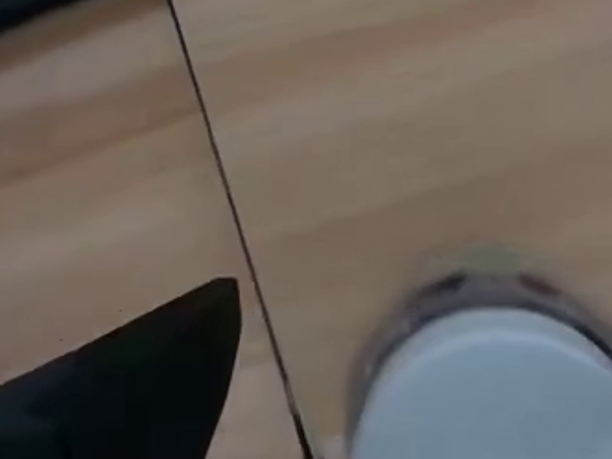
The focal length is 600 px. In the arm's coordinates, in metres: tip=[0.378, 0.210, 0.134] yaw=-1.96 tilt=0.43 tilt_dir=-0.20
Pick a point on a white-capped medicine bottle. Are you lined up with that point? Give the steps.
White-capped medicine bottle: pixel (507, 411)
Going straight down, the gripper lands at: (445, 311)
Offset right in the picture ≈ 0.009 m
Offset up in the picture ≈ -0.014 m
Picture right, in the arm's axes = (cos(yaw), sin(yaw)) = (cos(-1.96), sin(-1.96)) = (-0.379, -0.925)
Picture up, in the arm's axes = (-sin(yaw), cos(yaw)) = (0.925, -0.379)
Move = offset right × picture right + offset up × picture up = 0.009 × (-0.379, -0.925) + (-0.014) × (0.925, -0.379) = (-0.016, -0.003) m
New position = tip + move = (0.378, 0.210) + (-0.016, -0.003) = (0.362, 0.207) m
Length of the move = √((-0.016)² + (-0.003)²) = 0.016 m
Lined up (within 0.02 m)? 0.016 < 0.02, so yes
